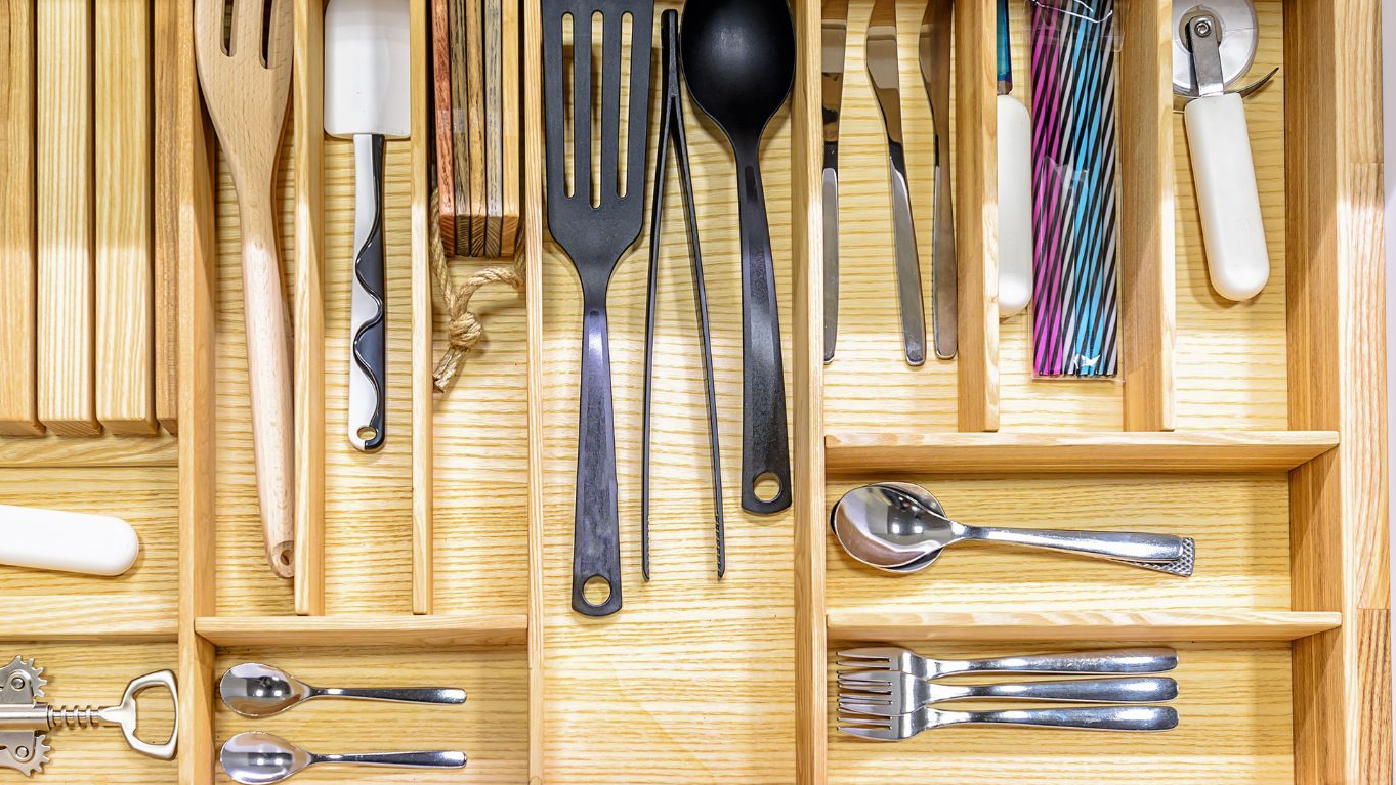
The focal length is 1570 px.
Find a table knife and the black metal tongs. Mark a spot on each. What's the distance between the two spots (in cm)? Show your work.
Table knife: at (898, 164), depth ≈ 86.7 cm
Black metal tongs: at (653, 276), depth ≈ 85.2 cm
Gap across the image ≈ 15.0 cm
Depth gap = 86.7 - 85.2 = 1.5 cm
Total distance = sqrt(gap across the image^2 + depth gap^2) = sqrt(15.0^2 + 1.5^2) = 15.1 cm
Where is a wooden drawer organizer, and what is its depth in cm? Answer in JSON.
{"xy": [477, 469], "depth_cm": 85.4}
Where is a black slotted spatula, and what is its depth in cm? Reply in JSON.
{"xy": [595, 231], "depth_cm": 84.2}
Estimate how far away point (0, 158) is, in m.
0.825
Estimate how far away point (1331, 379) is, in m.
0.808
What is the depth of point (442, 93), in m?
0.813
